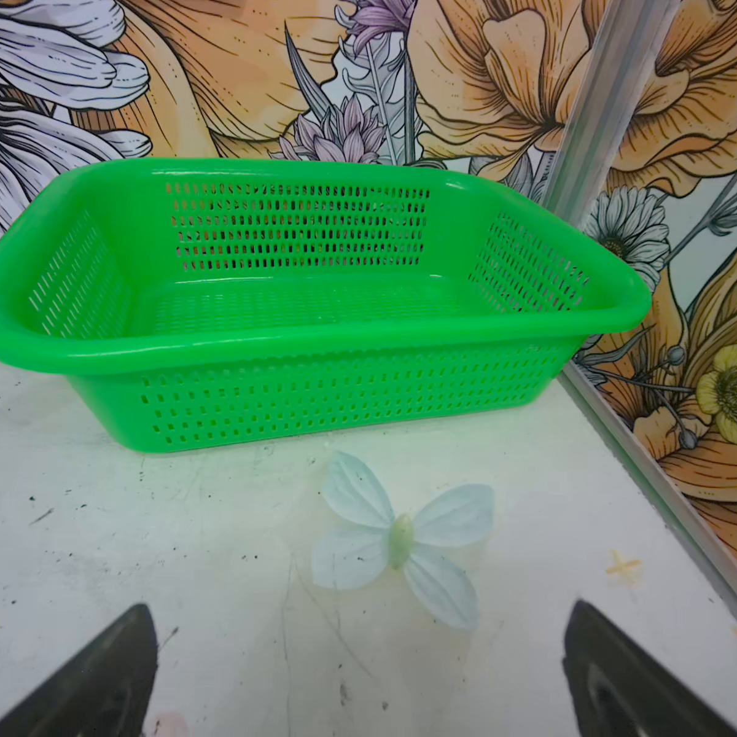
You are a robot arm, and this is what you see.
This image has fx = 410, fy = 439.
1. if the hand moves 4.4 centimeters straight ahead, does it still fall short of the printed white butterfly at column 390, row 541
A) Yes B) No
A
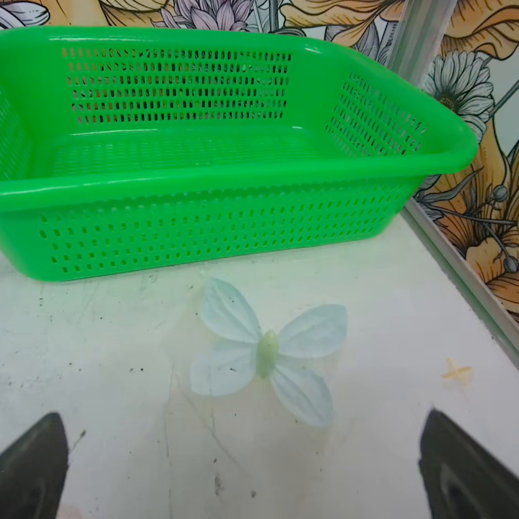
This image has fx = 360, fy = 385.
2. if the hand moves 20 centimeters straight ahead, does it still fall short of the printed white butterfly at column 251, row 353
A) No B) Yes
A
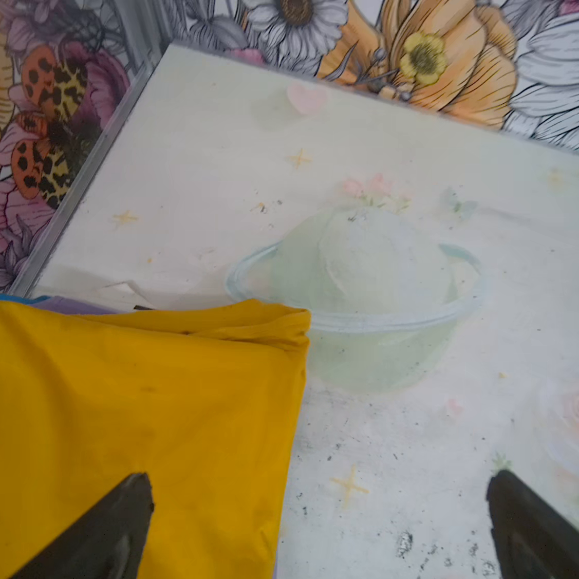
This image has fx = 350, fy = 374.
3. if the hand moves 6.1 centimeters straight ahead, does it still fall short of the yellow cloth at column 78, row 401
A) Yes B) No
A
